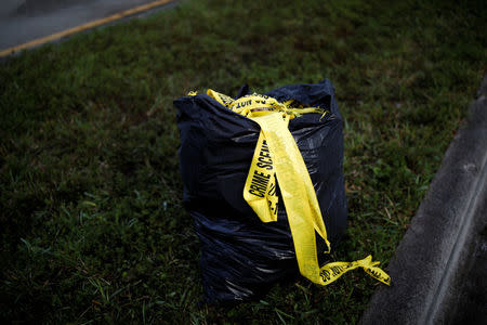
Give me the range from the camera to the yellow crime scene tape at pixel [290, 184]. [millimeters]
944mm
Range to point [406, 237], in millimeters?
1169mm
Depth-wise, point [231, 154] or point [468, 274]: which comes first?
point [231, 154]
What's the distance to point [287, 158] from the camera position, in millimeters?
944mm
Measure how far the yellow crime scene tape at pixel [290, 184] and point [231, 154] are from each other. [millimeters]
183mm
